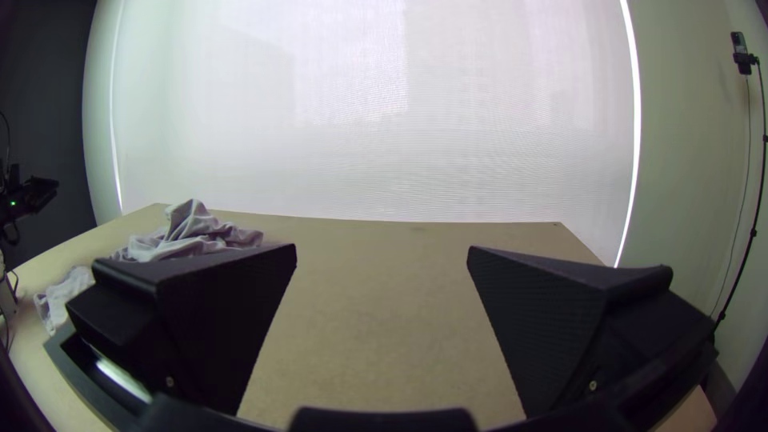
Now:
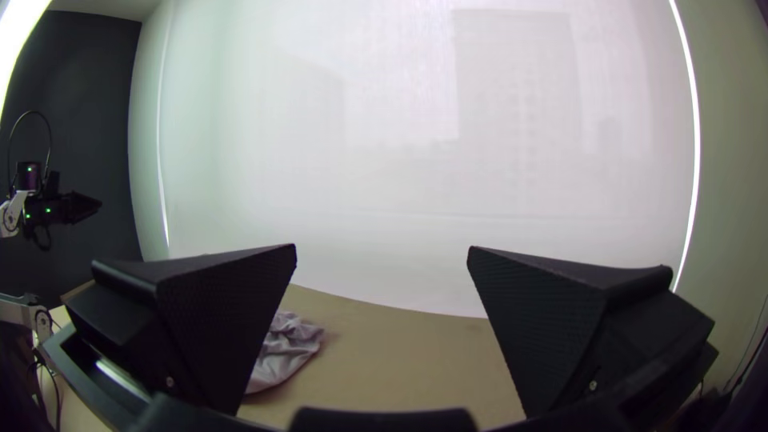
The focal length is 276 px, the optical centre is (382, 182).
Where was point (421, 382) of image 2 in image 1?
[361, 272]
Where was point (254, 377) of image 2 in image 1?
hidden
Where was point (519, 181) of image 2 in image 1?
[449, 83]
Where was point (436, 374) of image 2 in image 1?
[378, 264]
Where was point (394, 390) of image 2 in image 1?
[332, 280]
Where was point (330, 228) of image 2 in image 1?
[269, 147]
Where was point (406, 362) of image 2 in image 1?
[346, 256]
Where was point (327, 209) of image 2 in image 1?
[267, 128]
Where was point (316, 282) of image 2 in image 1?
[260, 209]
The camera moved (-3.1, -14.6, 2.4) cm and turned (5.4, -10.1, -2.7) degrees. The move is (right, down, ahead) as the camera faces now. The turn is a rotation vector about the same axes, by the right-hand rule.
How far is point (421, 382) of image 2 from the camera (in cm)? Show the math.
Match in image 1: (361, 272)
Lens distortion: too large to triangulate
Depth by eye ≈ 33.9 cm
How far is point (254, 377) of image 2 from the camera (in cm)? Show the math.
Match in image 1: hidden, so can't triangulate
Depth by eye ≈ 29.0 cm
